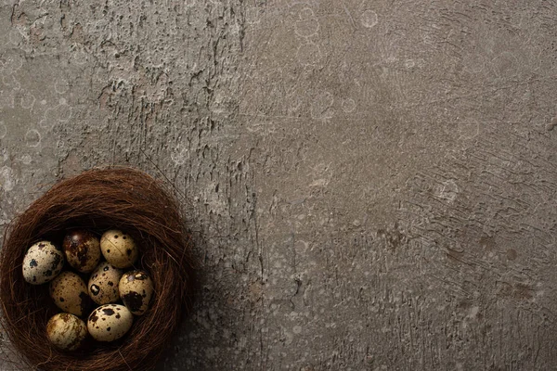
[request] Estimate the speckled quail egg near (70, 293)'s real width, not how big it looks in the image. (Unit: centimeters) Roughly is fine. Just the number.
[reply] 3
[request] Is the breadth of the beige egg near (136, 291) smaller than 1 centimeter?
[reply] No.
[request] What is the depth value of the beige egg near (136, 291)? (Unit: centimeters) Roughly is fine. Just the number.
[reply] 65
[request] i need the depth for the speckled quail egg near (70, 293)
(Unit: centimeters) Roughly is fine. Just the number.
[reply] 66
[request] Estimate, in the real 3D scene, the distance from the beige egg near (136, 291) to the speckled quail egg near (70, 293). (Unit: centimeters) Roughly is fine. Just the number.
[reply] 5
